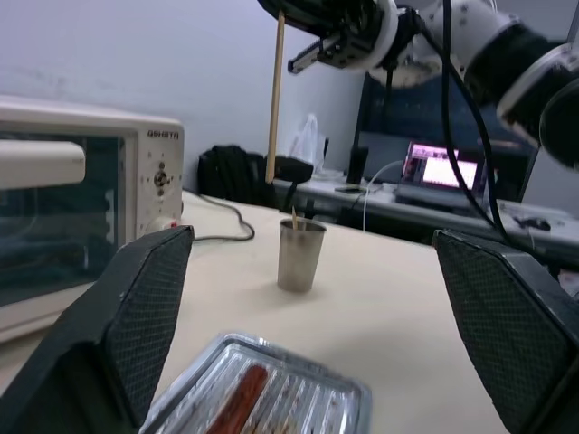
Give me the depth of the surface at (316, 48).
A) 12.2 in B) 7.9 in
A
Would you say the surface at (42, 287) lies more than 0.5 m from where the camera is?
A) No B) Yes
A
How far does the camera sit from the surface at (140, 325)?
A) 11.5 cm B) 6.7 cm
B
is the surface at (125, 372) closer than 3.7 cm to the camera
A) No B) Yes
A
